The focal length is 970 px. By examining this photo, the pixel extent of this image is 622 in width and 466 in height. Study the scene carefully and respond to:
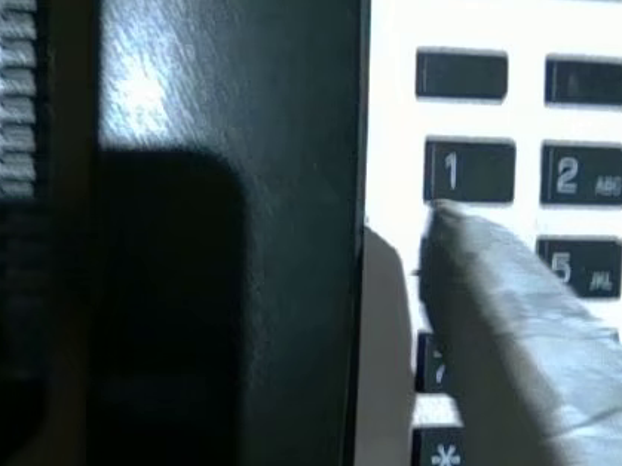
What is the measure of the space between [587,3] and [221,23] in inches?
3.01

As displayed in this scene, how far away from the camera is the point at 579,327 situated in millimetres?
85

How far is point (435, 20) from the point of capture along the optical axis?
0.158 metres

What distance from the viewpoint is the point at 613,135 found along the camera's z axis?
0.565 feet

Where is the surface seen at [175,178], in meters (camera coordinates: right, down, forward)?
(-0.016, -0.006, 0.113)

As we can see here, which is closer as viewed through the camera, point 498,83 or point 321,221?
point 321,221

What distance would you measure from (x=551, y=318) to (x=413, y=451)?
8.1 cm

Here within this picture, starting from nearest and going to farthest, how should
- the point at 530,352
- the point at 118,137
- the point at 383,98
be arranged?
1. the point at 530,352
2. the point at 118,137
3. the point at 383,98

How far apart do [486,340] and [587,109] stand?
9.2cm

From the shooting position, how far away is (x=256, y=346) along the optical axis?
11.7 cm

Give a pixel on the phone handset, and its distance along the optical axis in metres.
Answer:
(204, 94), 0.115 metres

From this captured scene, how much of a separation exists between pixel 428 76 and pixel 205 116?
0.173 feet

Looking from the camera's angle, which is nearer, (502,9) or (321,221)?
(321,221)

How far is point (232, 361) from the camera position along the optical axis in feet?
0.381

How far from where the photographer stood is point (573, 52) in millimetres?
168

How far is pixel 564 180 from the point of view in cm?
16.9

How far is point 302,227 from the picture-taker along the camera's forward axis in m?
0.120

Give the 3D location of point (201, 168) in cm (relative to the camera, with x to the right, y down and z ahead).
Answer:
(-1.3, -0.8, 11.5)
